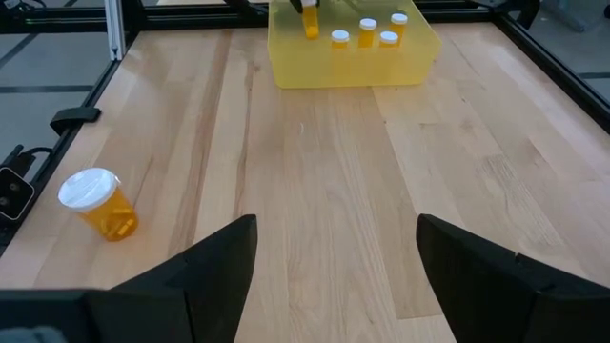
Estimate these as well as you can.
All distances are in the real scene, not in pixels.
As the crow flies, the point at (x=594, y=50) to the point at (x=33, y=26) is 309.4 cm.
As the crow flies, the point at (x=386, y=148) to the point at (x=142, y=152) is 31.1 cm.
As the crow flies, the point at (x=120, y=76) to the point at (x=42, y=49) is 235.5 cm.
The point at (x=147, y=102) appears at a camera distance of 45.7 cm.
